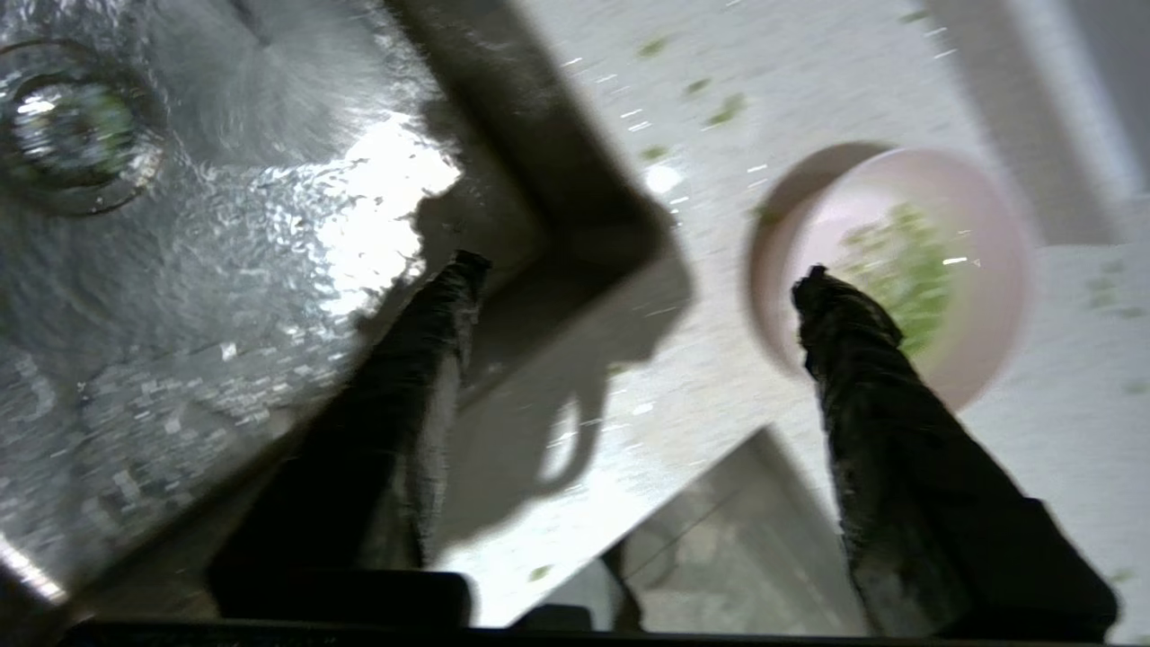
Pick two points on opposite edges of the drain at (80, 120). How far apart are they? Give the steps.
Physical size ≈ 11.4 cm
Opposite edges: (80, 47), (80, 213)
Size in the image = 213 - 47 = 166 px
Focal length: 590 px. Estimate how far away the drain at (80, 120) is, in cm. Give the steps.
Depth = focal length · physical size / size in the image = 590 · 11.4 / 166 = 40.5 cm
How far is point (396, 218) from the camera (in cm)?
45.3
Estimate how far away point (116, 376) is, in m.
0.44
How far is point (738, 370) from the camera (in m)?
0.30
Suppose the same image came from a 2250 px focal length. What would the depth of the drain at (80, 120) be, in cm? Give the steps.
Depth = focal length · physical size / size in the image = 2250 · 11.4 / 166 = 154.5 cm
